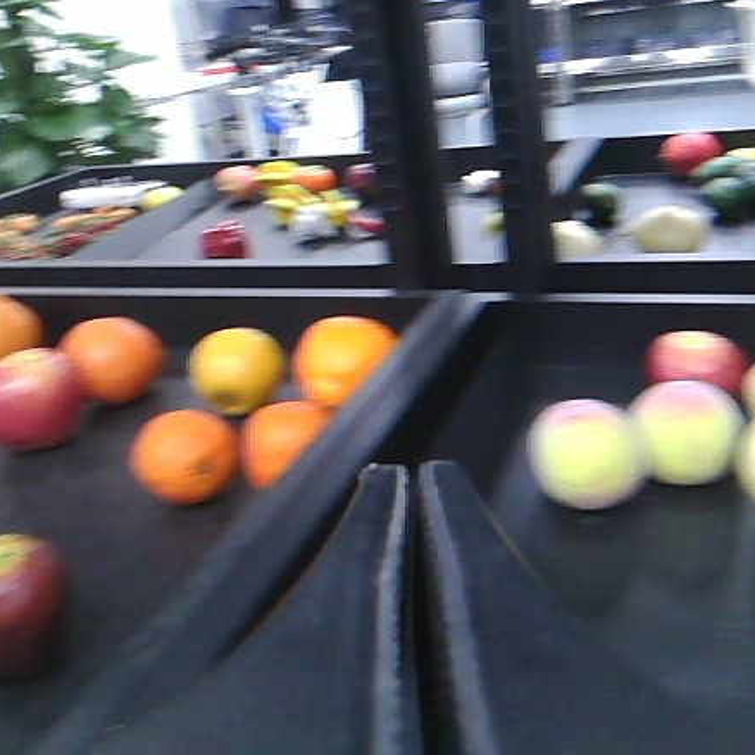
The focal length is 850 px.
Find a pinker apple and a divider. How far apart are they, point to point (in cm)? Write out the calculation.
Pinker apple: pixel (23, 399), depth ≈ 77.4 cm
Divider: pixel (299, 499), depth ≈ 54.9 cm
Gap across the image ≈ 27.8 cm
Depth gap = 77.4 - 54.9 = 22.5 cm
Straight-line distance = √(gap across the image² + depth gap²) = √(27.8² + 22.5²) = 35.8 cm
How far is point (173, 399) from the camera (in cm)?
88.9
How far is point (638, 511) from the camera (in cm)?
61.0
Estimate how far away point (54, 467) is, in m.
0.776
